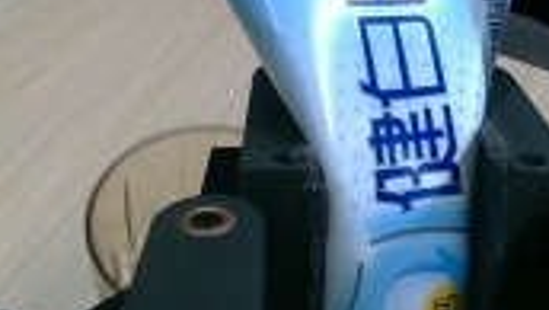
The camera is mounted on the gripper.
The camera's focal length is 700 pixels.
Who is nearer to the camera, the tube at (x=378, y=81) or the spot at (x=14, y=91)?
the tube at (x=378, y=81)
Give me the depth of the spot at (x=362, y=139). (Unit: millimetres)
82 millimetres
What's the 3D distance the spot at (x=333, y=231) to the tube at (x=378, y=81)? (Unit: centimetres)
1.9 centimetres
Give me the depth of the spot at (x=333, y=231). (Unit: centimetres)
8.4 centimetres
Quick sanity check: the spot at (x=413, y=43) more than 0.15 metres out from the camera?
no
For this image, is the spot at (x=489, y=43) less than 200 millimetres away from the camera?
yes
